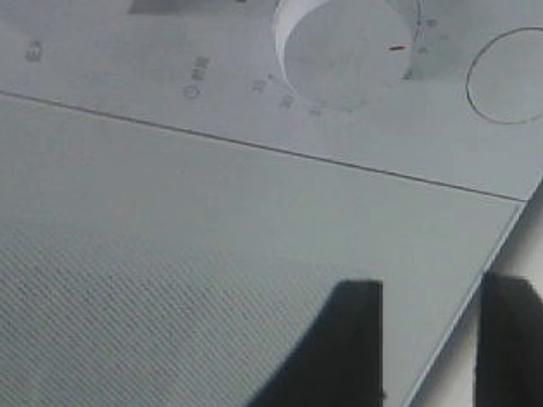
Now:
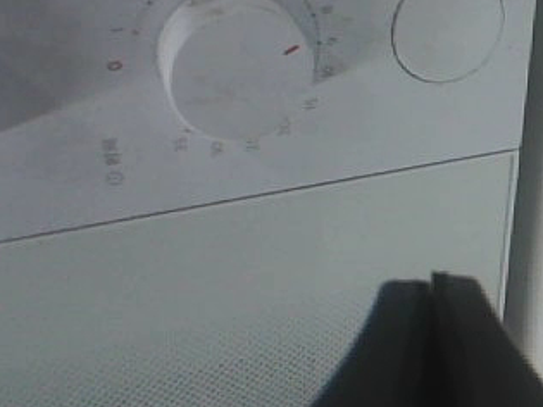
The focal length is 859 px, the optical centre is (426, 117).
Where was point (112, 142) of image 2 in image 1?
[206, 61]
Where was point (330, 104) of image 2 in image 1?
[395, 102]
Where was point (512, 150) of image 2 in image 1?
[521, 201]
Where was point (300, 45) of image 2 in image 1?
[405, 47]
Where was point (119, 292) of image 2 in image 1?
[145, 190]
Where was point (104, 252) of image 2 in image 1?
[150, 151]
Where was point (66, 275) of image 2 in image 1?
[109, 157]
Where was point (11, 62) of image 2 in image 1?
out of view
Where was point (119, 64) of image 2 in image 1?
out of view
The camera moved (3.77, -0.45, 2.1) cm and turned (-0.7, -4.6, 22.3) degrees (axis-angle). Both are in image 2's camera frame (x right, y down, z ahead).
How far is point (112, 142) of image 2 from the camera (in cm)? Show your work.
In image 1: (206, 61)
Lens distortion: small
Without the rotation = (206, 61) rotated by (0.7, 4.6, -22.3) degrees = (270, 125)
Shift in x = 270 − 112 = 158 px
Pixels from centre = 270 − 426 = -156 px
Depth = (focal length × move right − pixels from centre × move ahead) / shift = (859 × 3.77 − (-156) × 2.1) / 158 = (3238.43 − (-327.6)) / 158 = 3566.03 / 158 = 22.6 cm
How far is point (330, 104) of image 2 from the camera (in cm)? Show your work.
In image 1: (395, 102)
Lens distortion: small
Without the rotation = (395, 102) rotated by (0.7, 4.6, -22.3) degrees = (457, 91)
Shift in x = 457 − 330 = 127 px
Pixels from centre = 457 − 426 = 31 px
Depth = (focal length × move right − pixels from centre × move ahead) / shift = (859 × 3.77 − 31 × 2.1) / 127 = (3238.43 − 65.1) / 127 = 3173.33 / 127 = 25.0 cm
